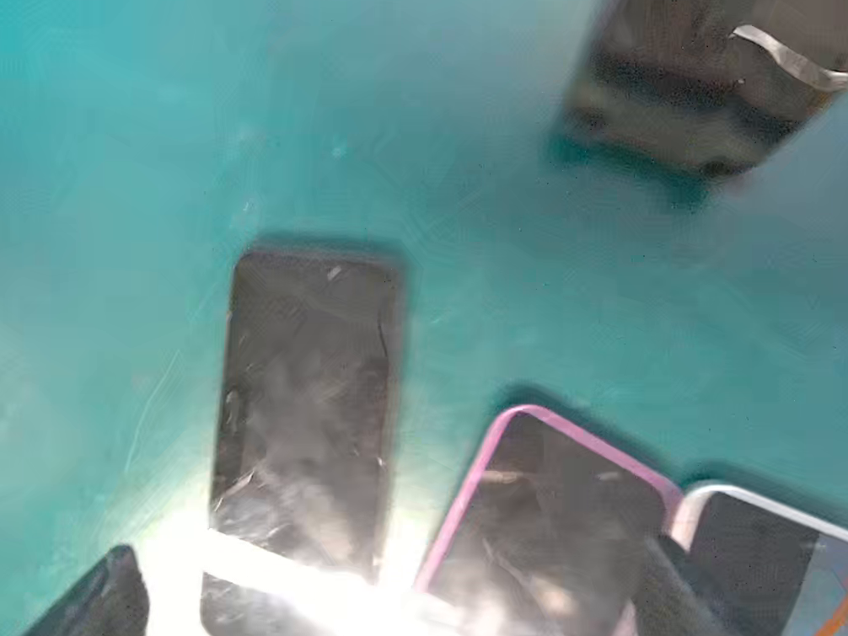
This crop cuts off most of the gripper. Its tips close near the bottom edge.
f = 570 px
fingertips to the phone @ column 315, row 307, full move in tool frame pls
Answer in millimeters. Left by 24 millimeters, down by 29 millimeters, forward by 142 millimeters.
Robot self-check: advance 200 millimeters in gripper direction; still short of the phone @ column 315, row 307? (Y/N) N.
